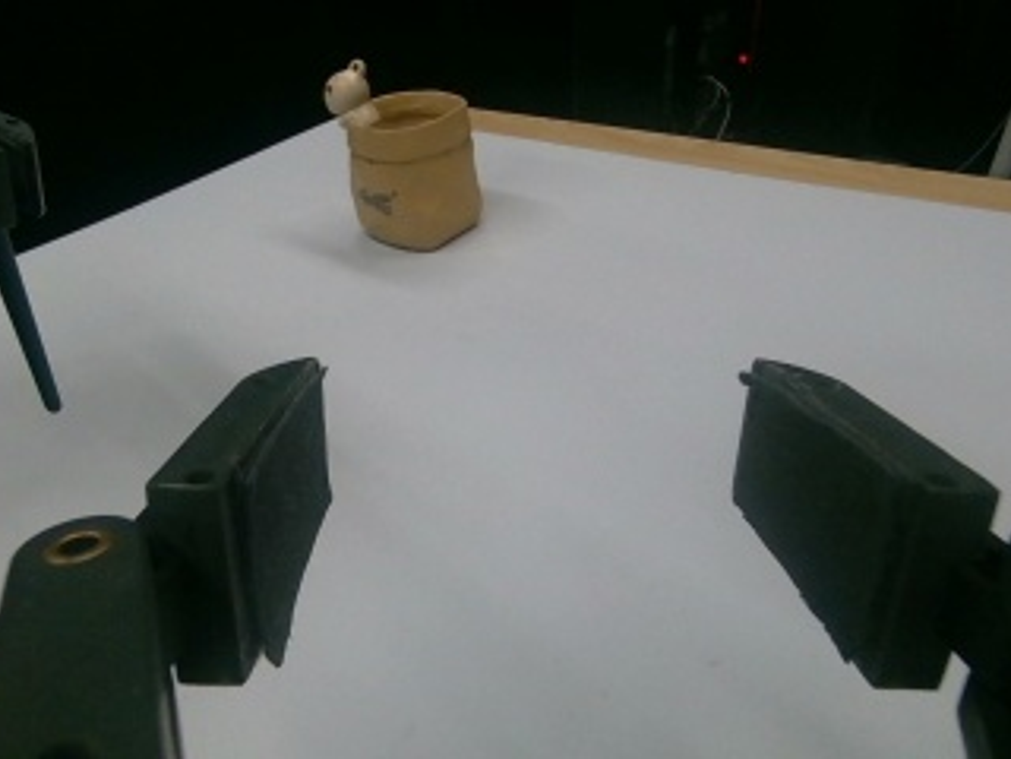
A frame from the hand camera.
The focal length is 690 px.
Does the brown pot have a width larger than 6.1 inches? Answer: no
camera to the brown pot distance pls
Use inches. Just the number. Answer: 15.6
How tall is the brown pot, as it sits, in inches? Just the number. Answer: 2.9
